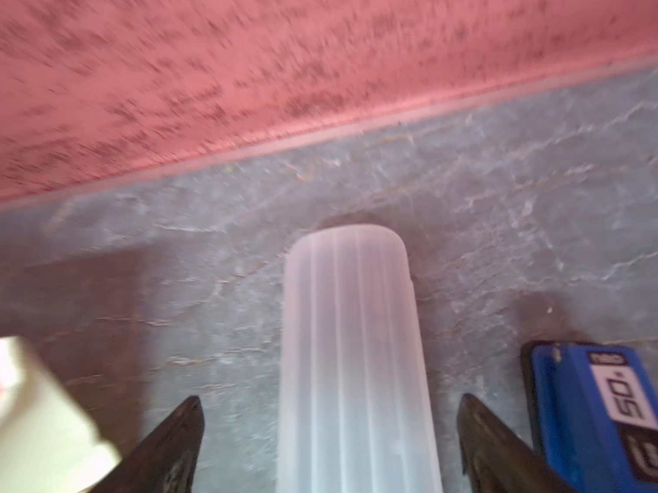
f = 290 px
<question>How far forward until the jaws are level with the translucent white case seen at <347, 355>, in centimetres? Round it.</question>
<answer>5 centimetres.</answer>
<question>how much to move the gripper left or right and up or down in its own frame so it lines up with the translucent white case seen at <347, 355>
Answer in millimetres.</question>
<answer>11 millimetres right, 28 millimetres down.</answer>
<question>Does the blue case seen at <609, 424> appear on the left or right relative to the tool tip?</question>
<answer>Right.</answer>
